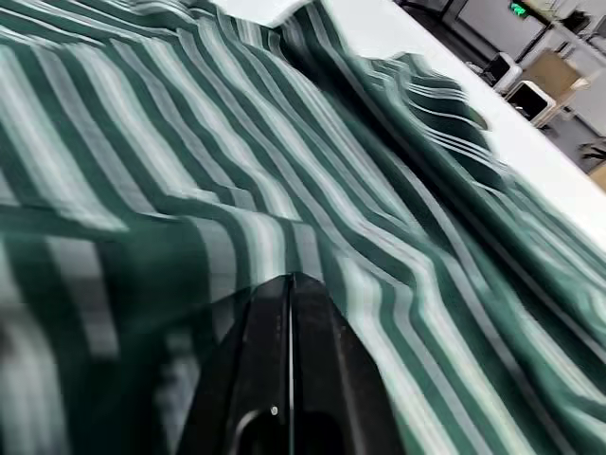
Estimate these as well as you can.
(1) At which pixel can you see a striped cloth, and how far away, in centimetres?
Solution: column 398, row 209, 19 cm
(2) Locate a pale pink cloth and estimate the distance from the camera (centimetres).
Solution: This photo doesn't show any pale pink cloth.
